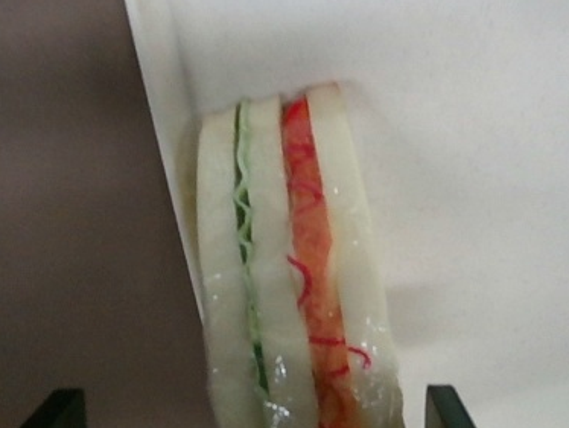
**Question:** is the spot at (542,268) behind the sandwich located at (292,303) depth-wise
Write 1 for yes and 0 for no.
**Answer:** 1

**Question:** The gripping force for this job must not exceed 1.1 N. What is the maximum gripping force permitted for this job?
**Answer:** The maximum gripping force permitted is 1.1 N.

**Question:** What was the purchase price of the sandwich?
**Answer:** The price of the sandwich cannot be determined from the photo.

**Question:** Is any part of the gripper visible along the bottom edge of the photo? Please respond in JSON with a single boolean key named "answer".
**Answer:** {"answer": true}

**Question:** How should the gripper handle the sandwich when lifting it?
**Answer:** The gripper should close slowly and hold the sandwich with light, even pressure so that it is not crushed.

